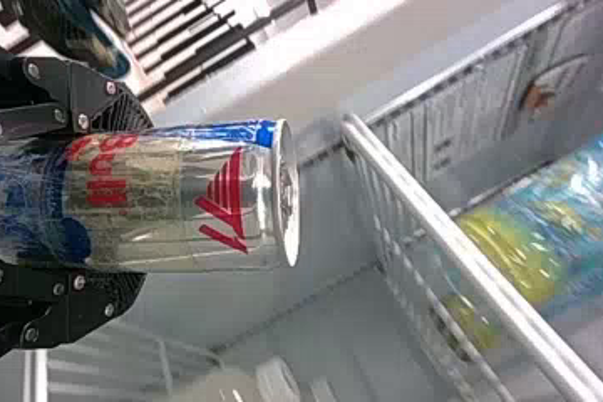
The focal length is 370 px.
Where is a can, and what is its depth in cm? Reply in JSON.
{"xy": [161, 200], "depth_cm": 11.5}
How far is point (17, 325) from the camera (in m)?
0.11
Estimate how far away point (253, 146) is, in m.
0.12
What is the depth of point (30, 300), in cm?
11.5
